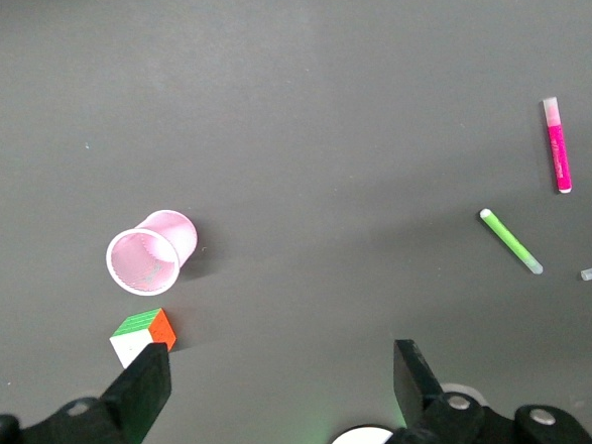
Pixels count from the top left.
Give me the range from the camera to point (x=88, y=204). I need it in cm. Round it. The camera is 57 centimeters from point (x=88, y=204).
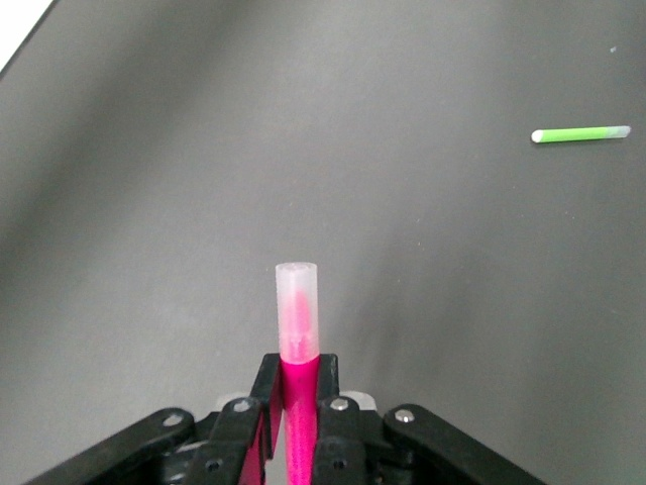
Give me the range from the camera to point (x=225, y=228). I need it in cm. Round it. The camera is 44 centimeters from point (x=225, y=228).
